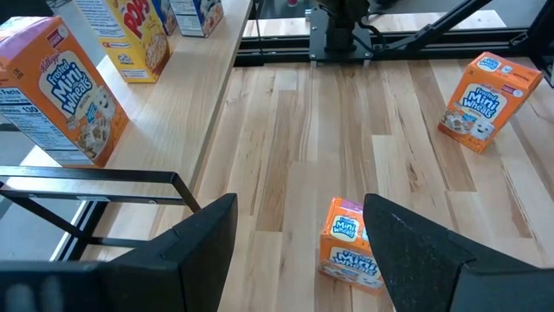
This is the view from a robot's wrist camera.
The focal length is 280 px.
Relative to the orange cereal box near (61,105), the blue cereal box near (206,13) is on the right in the image.
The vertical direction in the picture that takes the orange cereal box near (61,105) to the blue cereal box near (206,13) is up.
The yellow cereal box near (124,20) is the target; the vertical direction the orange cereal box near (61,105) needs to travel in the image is up.
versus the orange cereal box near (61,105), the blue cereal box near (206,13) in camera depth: farther
